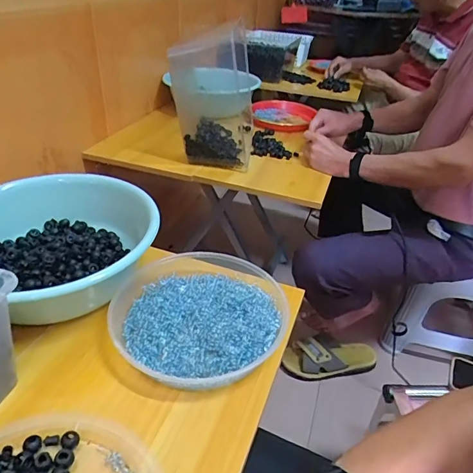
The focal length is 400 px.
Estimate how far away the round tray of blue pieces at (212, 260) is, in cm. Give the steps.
Endpoints: (107, 321), (288, 321)
Actual size ≈ 24.9 cm
Size in the image = 288 − 107 = 181 px
Distance from the camera = focal length × actual size / size in the image = 400 × 24.9 / 181 = 55.0 cm
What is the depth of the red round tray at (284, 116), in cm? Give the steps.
Endpoints: (252, 106), (316, 113)
Actual size ≈ 19.8 cm
Size in the image = √((316 − 252)² + (113 − 106)²) = 64 px
Distance from the camera = focal length × actual size / size in the image = 400 × 19.8 / 64 = 123.8 cm
